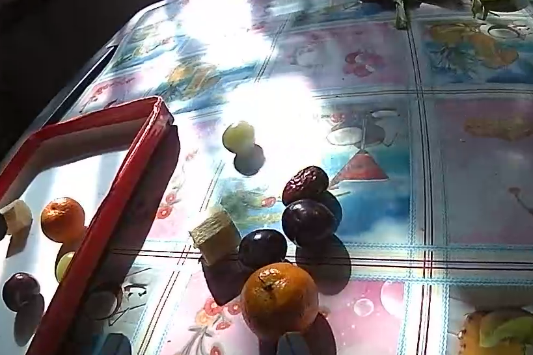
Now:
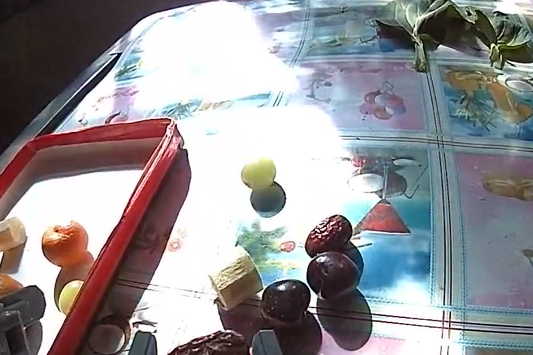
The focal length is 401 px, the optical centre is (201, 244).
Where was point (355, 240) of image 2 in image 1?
[333, 189]
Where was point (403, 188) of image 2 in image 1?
[381, 138]
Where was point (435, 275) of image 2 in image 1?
[415, 217]
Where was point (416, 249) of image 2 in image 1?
[395, 194]
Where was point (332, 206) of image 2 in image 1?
[309, 160]
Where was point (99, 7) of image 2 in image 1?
[99, 5]
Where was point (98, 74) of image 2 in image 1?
[96, 67]
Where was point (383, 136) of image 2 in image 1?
[363, 92]
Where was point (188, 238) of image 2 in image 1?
[176, 204]
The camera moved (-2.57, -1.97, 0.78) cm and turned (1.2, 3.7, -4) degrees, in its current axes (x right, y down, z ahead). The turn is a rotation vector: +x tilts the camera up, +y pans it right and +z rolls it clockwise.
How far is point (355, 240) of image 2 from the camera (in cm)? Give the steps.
In image 1: (333, 189)
Lens distortion: too large to triangulate
Depth by eye ~ 22.7 cm
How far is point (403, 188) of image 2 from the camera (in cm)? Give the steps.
In image 1: (381, 138)
Lens distortion: too large to triangulate
Depth by eye ~ 23.8 cm
